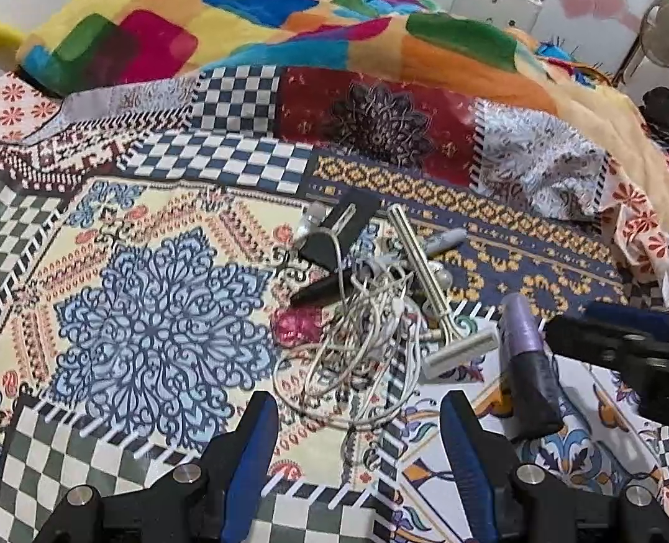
1. How far is the point at (436, 488) from where the picture was taken, in centimeters? Format: JSON
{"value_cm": 15.3}
2. How far is the point at (597, 354) from where the picture was taken, in centimeters? Format: JSON
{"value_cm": 12.7}
3. How far is the point at (301, 537) from where the picture was taken, in centimeters? Format: JSON
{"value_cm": 13.2}
4. How far is the point at (403, 445) from where the picture was taken, in centimeters? Format: JSON
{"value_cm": 16.5}
5. How far is the point at (512, 244) from where the picture was taken, in centimeters? Format: JSON
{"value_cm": 26.7}
6. How far is the point at (107, 332) from where the picture was taken, in centimeters? Format: JSON
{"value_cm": 17.7}
7. The point at (451, 97) — depth, in centimeters? Format: JSON
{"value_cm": 34.9}
8. What distance separates the point at (436, 488) from the point at (403, 445), in centimeters? Format: JSON
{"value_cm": 2.7}
